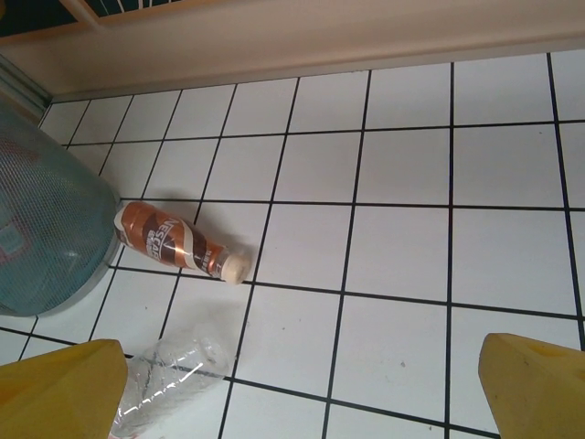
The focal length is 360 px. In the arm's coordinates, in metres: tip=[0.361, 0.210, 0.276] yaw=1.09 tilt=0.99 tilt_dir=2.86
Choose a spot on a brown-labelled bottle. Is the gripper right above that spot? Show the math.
Brown-labelled bottle: pixel (178, 240)
Spot straight below the gripper: (388, 400)
Offset right in the picture ≈ -0.196 m
Offset up in the picture ≈ 0.158 m
Picture right, in the arm's axes = (cos(yaw), sin(yaw)) = (cos(1.09), sin(1.09)) = (0.462, 0.887)
Picture up, in the arm's axes = (-sin(yaw), cos(yaw)) = (-0.887, 0.462)
Move = offset right · picture right + offset up · picture up = -0.196 · (0.462, 0.887) + 0.158 · (-0.887, 0.462) = (-0.231, -0.101) m
Target = tip + move = (0.361, 0.210) + (-0.231, -0.101) = (0.130, 0.109) m
Length of the move = √((-0.231)² + (-0.101)²) = 0.252 m
Lined up (within 0.02 m)? 0.252 ≥ 0.02, so no
